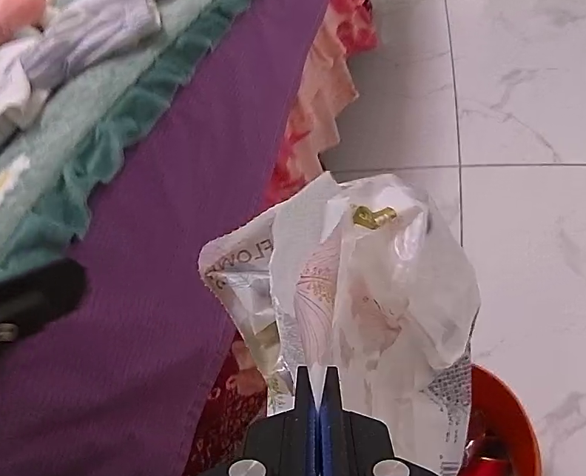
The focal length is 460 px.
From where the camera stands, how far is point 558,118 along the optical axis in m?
0.858

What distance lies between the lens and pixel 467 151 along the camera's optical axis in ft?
2.887

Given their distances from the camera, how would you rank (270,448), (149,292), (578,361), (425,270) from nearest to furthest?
(270,448) < (425,270) < (149,292) < (578,361)

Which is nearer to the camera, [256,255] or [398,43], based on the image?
[256,255]

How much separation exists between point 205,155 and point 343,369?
335mm

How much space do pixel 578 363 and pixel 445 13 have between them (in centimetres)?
110.3

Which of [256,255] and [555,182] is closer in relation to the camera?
[256,255]

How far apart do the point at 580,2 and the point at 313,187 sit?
150.0 centimetres

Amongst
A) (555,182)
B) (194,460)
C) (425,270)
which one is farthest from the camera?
(555,182)

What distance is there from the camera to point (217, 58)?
0.452 metres

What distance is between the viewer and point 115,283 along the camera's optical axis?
0.314 metres

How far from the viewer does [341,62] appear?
79.6cm

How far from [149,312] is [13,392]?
0.423 ft

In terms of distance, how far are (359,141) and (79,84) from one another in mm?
708

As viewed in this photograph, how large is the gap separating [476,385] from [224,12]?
1.537ft

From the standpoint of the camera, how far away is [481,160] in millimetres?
856

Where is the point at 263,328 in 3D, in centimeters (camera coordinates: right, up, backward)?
(-1.0, -2.9, -14.7)

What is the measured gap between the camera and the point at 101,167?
1.036 ft

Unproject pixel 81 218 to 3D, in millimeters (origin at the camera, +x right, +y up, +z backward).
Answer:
(-146, 15, -292)

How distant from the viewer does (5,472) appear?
20.9 cm

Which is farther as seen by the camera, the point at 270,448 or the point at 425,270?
the point at 425,270

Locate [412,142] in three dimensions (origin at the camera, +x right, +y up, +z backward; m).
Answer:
(0.254, 0.207, -0.944)

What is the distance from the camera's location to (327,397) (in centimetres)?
10.7
